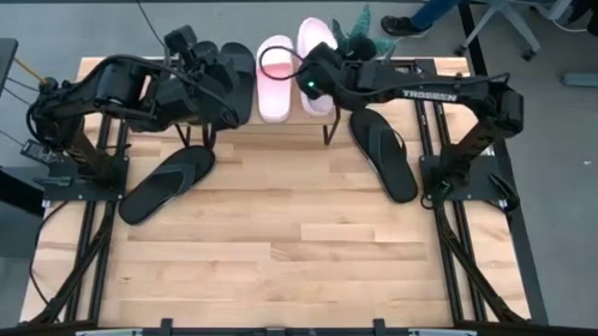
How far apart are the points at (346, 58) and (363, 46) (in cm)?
4.9
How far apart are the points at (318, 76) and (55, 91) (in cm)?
45.0
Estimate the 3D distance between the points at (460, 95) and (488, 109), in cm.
5.4
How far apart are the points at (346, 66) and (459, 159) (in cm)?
35.8
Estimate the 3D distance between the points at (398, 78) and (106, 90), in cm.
49.6
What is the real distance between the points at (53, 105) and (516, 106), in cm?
76.8
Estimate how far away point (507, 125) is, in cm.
66.3
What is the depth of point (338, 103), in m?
0.784
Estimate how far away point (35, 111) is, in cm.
59.3
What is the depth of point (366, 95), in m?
0.708
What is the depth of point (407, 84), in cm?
69.5
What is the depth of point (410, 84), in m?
0.694
